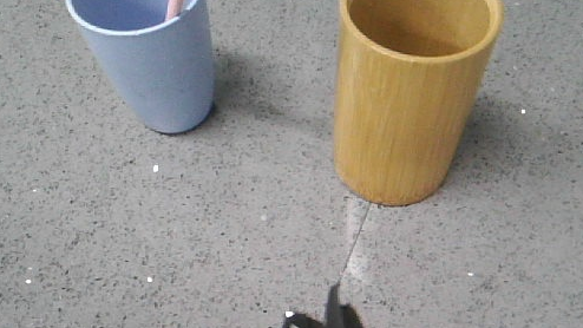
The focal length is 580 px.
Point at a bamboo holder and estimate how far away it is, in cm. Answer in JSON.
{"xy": [421, 18], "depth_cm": 33.8}
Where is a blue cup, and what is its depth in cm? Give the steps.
Pixel: (156, 59)
Endpoints: (102, 66), (205, 7)
Span in the image = √((205 - 102)² + (66 - 7)²) = 119 px
True span ≈ 7.2 cm
Depth = focal length · true span / span in the image = 580 · 7.2 / 119 = 35.1 cm
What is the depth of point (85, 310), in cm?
34.8
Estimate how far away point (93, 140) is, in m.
0.416
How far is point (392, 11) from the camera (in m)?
0.335
